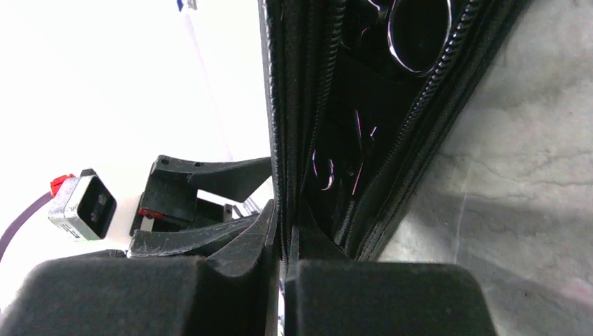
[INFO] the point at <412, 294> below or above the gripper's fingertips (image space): below
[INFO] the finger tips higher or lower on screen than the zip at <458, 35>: lower
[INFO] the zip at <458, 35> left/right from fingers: right 0.04 m
